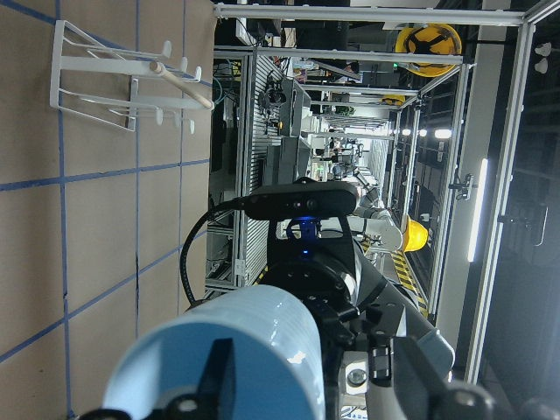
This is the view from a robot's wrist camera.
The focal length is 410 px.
### Order the spot at pixel <84, 17> and the spot at pixel <131, 304> by distance to the camera: which is closest?
the spot at pixel <84, 17>

### Is distance camera to the spot at pixel <48, 58> smaller than 60 inches?
yes

### What is the direct line distance between the spot at pixel <59, 41> and the spot at pixel <27, 164> (inches)? Round it. Say it as you would aloud.
eight inches

### ok so the spot at pixel <27, 164> and the spot at pixel <78, 152>, which one is further away from the camera in this shot
the spot at pixel <78, 152>

### How far into the scene is the spot at pixel <334, 342>, counting from the camera (inches)? Round it. Say it as you would aloud.
eight inches

